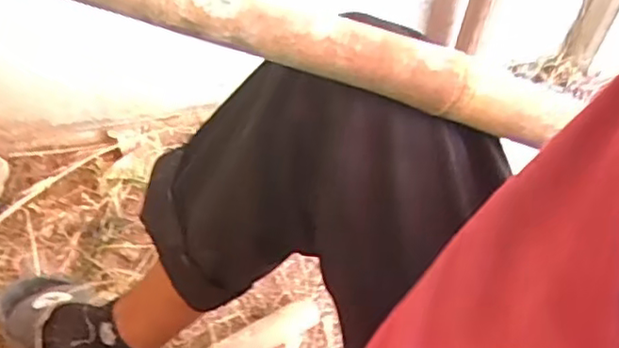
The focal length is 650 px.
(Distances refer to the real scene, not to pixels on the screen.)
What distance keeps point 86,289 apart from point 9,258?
12.2 centimetres

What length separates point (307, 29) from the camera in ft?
1.21

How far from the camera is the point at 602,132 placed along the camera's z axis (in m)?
0.26

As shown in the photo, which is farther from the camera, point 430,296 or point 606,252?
point 430,296

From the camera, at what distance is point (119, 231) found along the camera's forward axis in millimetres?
855

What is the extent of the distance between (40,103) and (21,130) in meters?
0.06

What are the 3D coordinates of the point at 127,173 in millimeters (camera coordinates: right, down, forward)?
(-263, -1, 913)

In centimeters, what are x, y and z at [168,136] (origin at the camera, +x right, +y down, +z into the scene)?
(-21.6, -5.7, 97.3)

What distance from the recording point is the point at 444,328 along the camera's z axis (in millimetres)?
296

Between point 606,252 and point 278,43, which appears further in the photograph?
point 278,43

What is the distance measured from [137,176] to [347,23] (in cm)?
60.3

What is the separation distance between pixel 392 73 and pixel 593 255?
17.9cm

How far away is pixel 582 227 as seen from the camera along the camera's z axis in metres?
0.25

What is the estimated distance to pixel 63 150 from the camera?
932 millimetres

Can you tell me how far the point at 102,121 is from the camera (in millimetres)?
932

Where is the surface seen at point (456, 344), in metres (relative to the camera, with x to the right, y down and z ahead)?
(0.063, 0.074, 0.290)

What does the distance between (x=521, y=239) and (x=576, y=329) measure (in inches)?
1.53

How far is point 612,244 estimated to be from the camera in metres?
0.24

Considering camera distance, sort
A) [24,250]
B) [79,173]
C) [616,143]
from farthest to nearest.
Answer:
[79,173] > [24,250] > [616,143]

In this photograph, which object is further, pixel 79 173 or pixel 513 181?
pixel 79 173

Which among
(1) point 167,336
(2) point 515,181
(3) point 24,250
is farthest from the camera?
(3) point 24,250

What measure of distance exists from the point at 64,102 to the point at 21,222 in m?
0.18

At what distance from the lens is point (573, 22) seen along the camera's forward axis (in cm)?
111.6
